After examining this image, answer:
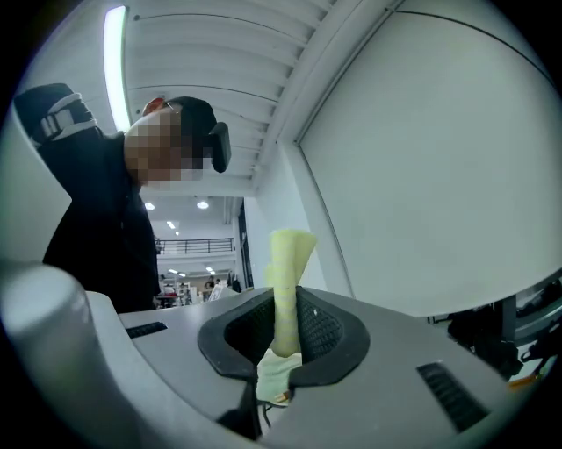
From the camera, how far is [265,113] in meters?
1.321

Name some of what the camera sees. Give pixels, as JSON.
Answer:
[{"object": "cloth", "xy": [287, 264]}]

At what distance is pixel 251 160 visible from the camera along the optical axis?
1.950m

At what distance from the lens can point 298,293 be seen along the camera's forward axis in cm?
8.9

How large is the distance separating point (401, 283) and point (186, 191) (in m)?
2.634

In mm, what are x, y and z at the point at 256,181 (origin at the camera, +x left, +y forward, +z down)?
(476, 2120, -705)

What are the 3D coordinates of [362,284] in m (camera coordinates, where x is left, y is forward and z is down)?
(-0.504, 0.763, 0.398)

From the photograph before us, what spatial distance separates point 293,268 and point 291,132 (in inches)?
65.84

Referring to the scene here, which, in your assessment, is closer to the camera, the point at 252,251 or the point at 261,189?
the point at 261,189

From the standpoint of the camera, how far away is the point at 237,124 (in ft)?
4.461

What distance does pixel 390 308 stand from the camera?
56.9 cm

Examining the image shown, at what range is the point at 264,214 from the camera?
6.301 ft

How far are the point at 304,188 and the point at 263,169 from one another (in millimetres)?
1055

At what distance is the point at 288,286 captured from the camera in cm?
9.0

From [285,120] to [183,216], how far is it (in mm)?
6541

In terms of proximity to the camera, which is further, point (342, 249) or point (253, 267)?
point (253, 267)

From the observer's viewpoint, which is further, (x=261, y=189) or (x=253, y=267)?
(x=253, y=267)

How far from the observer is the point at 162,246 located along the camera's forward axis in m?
5.268
